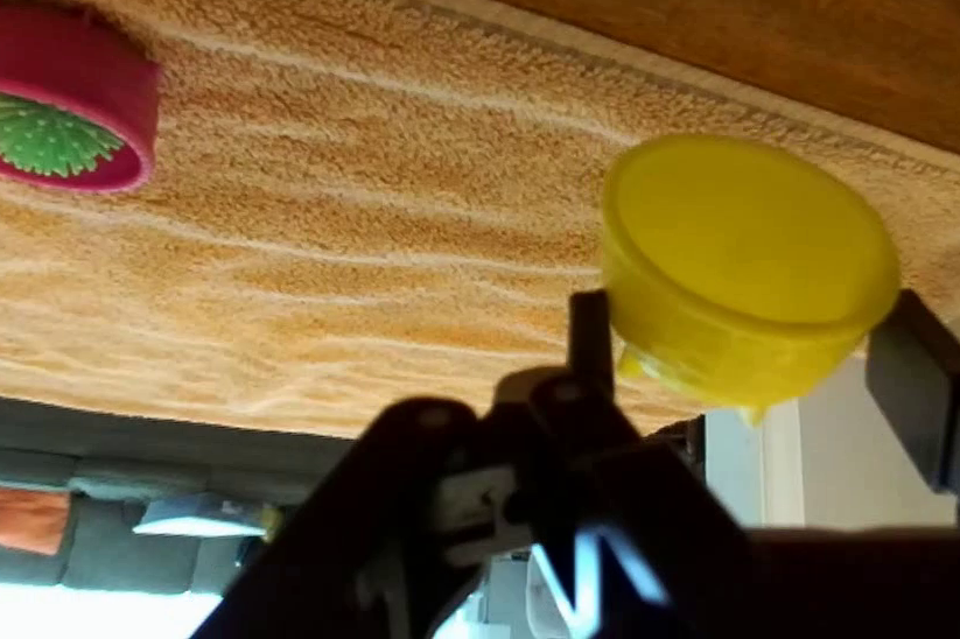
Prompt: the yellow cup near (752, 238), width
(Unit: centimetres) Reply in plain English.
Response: The physical width of the yellow cup near (752, 238) comes out to 5.2 cm.

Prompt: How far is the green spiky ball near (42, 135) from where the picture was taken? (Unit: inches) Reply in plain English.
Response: The green spiky ball near (42, 135) is at a depth of 9.4 in.

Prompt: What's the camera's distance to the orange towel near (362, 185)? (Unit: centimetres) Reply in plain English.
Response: The z-distance from the camera to the orange towel near (362, 185) is 31.9 cm.

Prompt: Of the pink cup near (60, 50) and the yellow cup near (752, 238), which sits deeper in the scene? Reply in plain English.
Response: Of the pink cup near (60, 50) and the yellow cup near (752, 238), the one sitting further away is the pink cup.

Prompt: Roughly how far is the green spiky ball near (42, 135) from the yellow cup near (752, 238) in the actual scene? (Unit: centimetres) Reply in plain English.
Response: Measured point to point, the green spiky ball near (42, 135) and the yellow cup near (752, 238) are 20.2 cm apart.

